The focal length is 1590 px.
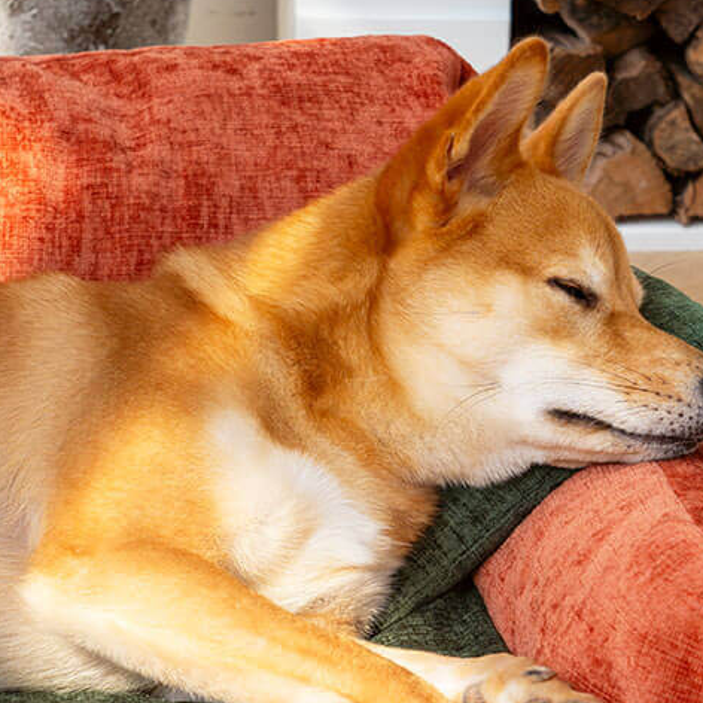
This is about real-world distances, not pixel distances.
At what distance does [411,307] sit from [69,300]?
0.43 meters

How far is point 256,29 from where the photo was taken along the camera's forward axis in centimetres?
463

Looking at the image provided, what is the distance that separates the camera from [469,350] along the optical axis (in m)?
1.91

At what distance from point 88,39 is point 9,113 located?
1486 mm

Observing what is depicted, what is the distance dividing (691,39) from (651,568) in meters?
2.81

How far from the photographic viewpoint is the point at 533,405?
192cm

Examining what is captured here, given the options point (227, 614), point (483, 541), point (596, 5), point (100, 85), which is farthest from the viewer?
point (596, 5)

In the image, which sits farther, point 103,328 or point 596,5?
point 596,5

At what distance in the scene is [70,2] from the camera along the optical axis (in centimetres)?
371

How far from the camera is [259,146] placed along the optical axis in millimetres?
2350

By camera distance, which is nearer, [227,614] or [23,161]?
[227,614]

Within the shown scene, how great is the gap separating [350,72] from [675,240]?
221 centimetres

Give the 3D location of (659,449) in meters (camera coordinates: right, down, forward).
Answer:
(0.36, 0.12, 1.92)

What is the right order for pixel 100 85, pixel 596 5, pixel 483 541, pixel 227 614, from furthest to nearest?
pixel 596 5 → pixel 100 85 → pixel 483 541 → pixel 227 614

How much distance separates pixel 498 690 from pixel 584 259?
0.53 metres

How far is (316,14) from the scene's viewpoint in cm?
416

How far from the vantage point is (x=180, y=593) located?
1.66m

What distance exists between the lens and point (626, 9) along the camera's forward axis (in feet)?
13.6

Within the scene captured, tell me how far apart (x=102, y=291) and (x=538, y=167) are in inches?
22.6

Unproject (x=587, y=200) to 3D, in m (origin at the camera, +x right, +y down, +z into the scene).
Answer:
(0.29, -0.19, 2.01)

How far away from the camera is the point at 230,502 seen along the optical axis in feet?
5.86

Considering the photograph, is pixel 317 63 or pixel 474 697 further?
pixel 317 63

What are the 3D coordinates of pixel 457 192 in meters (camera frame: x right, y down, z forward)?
(0.13, -0.19, 1.93)
